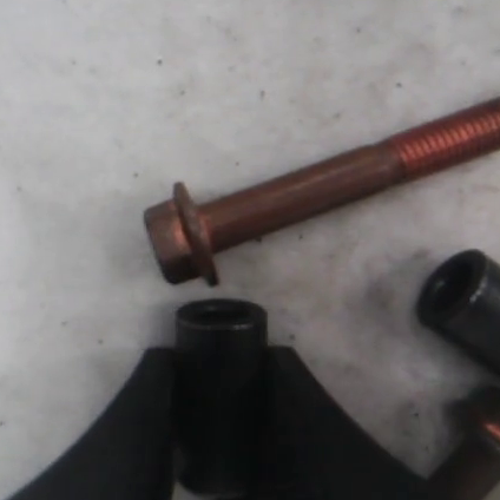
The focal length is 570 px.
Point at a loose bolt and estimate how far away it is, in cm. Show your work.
Position in the image: (315, 198)
Endpoints: (153, 245), (472, 160)
Size in the image = √((472 - 153)² + (245 - 160)²) = 330 px
Real size ≈ 6.2 cm
Depth = focal length × real size / size in the image = 570 × 6.2 / 330 = 10.7 cm
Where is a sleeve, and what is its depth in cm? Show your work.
Position in the image: (218, 403)
Endpoints: (221, 298), (221, 497)
Size in the image = 497 - 298 = 199 px
Real size ≈ 3.6 cm
Depth = focal length × real size / size in the image = 570 × 3.6 / 199 = 10.3 cm
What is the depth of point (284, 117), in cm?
11.0
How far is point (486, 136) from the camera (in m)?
0.106
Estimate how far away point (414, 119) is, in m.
0.111
